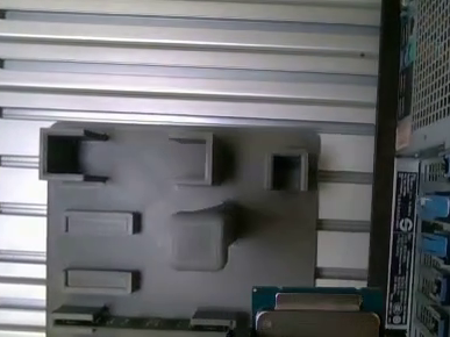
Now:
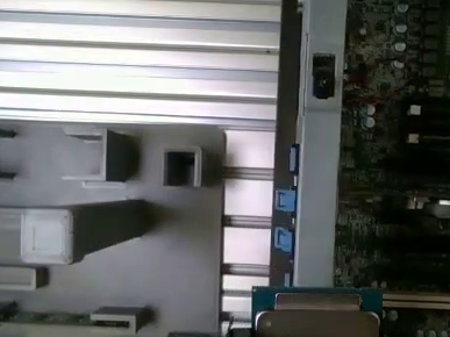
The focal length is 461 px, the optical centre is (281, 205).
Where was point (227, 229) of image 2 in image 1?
[320, 233]
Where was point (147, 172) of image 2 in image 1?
[244, 176]
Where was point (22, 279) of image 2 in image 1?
[118, 283]
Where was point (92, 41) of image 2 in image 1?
[185, 43]
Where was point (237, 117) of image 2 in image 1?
[330, 121]
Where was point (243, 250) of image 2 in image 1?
[336, 254]
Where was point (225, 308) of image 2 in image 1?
hidden
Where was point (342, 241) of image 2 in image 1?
hidden
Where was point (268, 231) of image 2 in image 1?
[365, 235]
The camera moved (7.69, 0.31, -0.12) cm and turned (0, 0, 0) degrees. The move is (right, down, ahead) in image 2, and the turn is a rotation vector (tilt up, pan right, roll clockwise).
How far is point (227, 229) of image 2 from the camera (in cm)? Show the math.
Same point in image 1: (320, 233)
Lens distortion: small
With the camera's turn undone = (320, 233) rotated by (0, 0, 0) degrees = (320, 233)
Shift in x = 320 - 227 = 93 px
Pixels from centre = 320 - 281 = 39 px
Depth = (focal length * move right - pixels from centre * move ahead) / shift = (461 * 7.69 - 39 * (-0.12)) / 93 = (3545.09 - (-4.68)) / 93 = 3549.77 / 93 = 38.2 cm
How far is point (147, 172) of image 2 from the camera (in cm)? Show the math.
Same point in image 1: (244, 176)
Lens distortion: small
With the camera's turn undone = (244, 176) rotated by (0, 0, 0) degrees = (244, 176)
Shift in x = 244 - 147 = 97 px
Pixels from centre = 244 - 281 = -37 px
Depth = (focal length * move right - pixels from centre * move ahead) / shift = (461 * 7.69 - (-37) * (-0.12)) / 97 = (3545.09 - 4.44) / 97 = 3540.65 / 97 = 36.5 cm
